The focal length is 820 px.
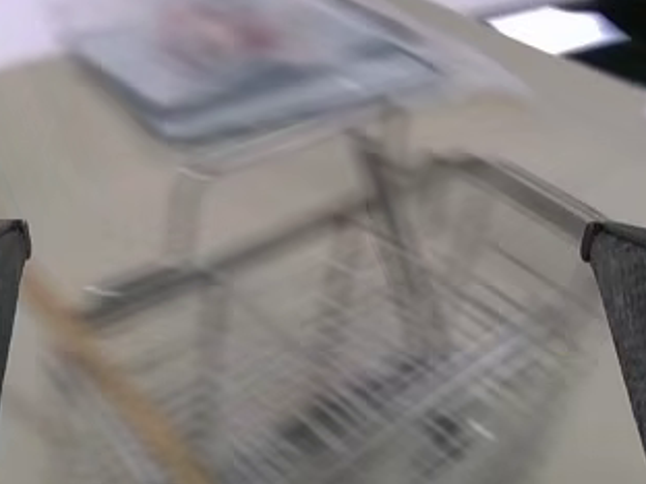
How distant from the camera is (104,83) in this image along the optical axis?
0.67m

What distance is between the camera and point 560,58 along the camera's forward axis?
85.5 cm

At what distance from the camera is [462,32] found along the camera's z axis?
2.840 ft

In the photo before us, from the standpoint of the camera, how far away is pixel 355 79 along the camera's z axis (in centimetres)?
71.2

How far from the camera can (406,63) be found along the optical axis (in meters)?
0.76

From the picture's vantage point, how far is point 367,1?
0.87m

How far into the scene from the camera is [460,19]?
888 millimetres
